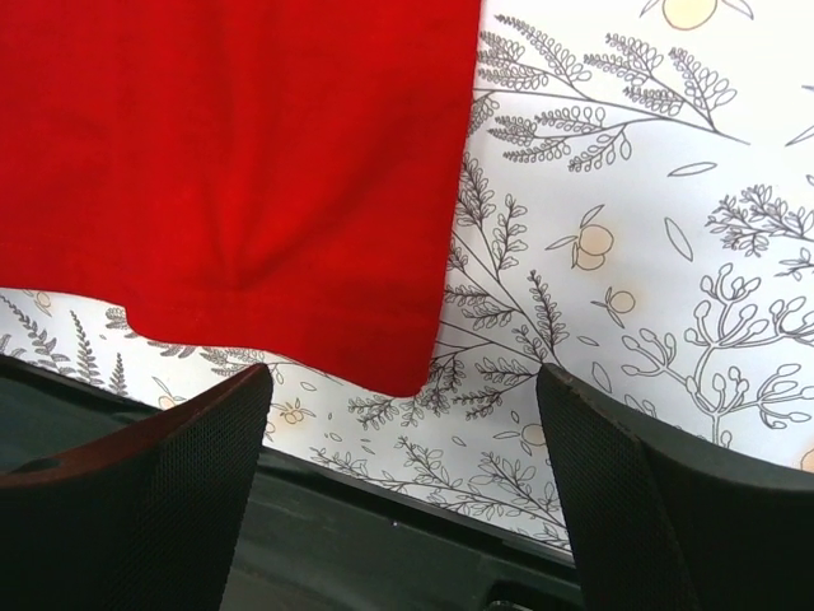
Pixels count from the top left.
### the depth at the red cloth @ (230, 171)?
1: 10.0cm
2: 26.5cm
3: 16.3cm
3

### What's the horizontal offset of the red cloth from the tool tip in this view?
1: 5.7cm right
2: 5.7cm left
2

